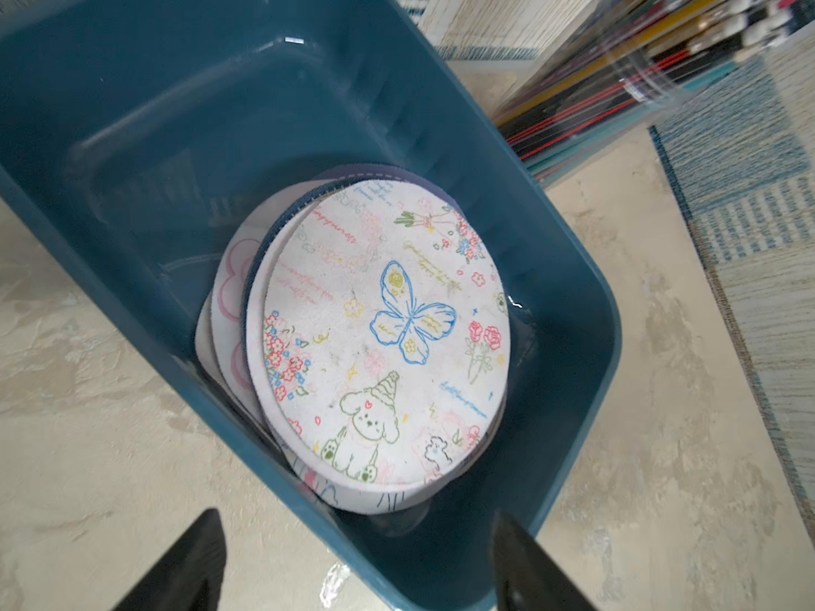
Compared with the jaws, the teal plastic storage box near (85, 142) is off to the left.
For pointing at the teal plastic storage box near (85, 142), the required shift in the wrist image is up.
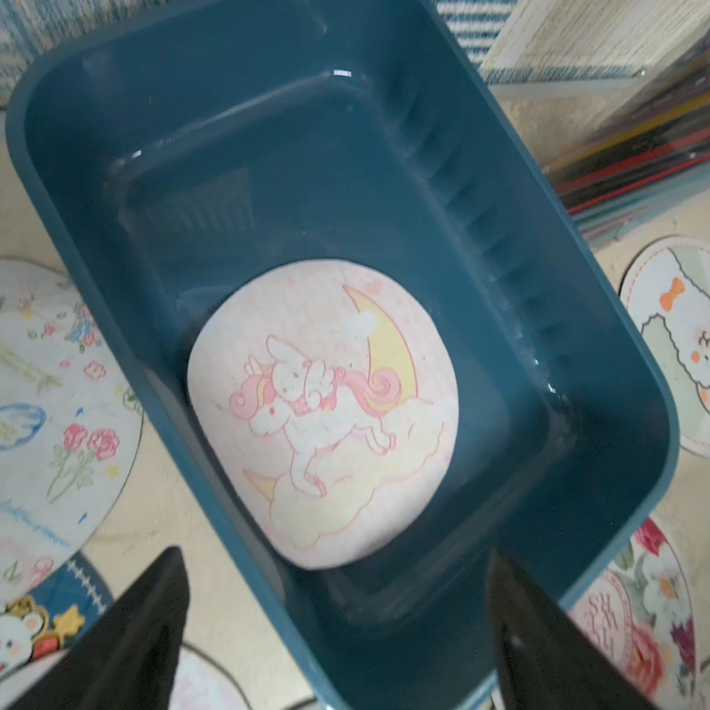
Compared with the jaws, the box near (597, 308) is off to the right.
